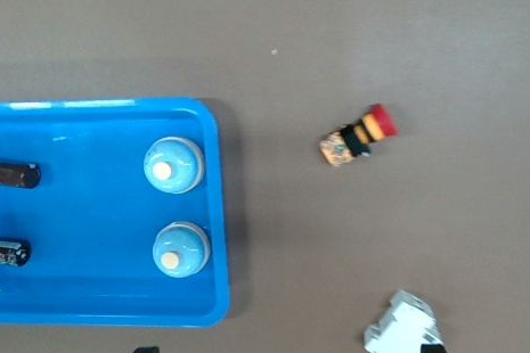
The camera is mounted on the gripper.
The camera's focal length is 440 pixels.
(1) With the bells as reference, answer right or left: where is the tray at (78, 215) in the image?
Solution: left
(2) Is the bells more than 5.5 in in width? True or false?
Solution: false
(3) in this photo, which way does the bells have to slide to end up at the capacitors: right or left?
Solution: left
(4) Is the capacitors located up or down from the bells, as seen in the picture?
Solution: down
